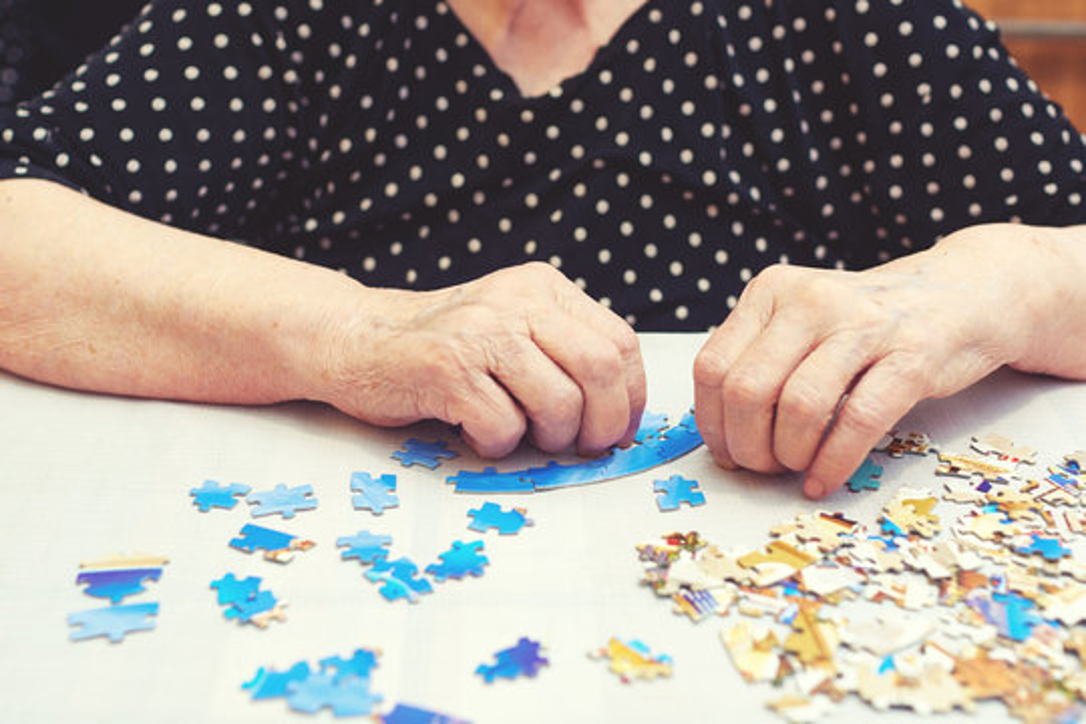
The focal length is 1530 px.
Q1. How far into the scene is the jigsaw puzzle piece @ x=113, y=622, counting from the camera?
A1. That's 20.3 inches.

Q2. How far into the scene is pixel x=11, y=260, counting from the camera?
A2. That's 25.6 inches.

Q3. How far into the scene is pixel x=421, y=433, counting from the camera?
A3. That's 24.8 inches.

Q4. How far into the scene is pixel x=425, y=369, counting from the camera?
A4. That's 23.5 inches.

